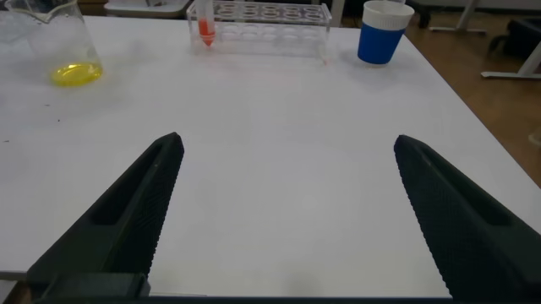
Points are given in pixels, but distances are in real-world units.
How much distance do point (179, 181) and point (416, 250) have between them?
0.23 meters

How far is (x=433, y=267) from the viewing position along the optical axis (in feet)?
0.76

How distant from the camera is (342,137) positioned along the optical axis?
1.145ft

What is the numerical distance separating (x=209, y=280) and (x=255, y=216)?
0.229ft

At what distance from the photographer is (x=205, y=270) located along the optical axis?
0.22 m

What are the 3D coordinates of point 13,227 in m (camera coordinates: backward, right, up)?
(-0.242, -0.226, -0.065)

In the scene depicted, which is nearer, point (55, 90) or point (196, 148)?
point (196, 148)

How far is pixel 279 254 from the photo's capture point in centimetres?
23.5

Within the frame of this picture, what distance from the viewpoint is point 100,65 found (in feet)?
1.42

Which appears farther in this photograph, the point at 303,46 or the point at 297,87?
the point at 303,46

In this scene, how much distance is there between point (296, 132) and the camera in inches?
13.88

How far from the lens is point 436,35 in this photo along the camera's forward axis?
2.61 meters

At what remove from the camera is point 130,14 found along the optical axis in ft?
6.45

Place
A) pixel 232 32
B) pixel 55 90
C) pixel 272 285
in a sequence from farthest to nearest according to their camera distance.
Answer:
pixel 232 32, pixel 55 90, pixel 272 285

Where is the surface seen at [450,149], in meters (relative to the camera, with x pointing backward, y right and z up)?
(-0.341, 0.228, 0.007)

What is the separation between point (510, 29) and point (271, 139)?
292.0cm

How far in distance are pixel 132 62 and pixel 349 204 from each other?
42.9 centimetres

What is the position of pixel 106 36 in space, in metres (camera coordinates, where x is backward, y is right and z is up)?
(-0.543, -0.322, 0.236)

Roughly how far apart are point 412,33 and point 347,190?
2.93 m

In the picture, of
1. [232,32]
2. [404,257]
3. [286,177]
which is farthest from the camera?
[232,32]

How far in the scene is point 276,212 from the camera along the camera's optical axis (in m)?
0.27

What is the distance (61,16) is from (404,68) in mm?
531

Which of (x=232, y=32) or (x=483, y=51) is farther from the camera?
(x=483, y=51)
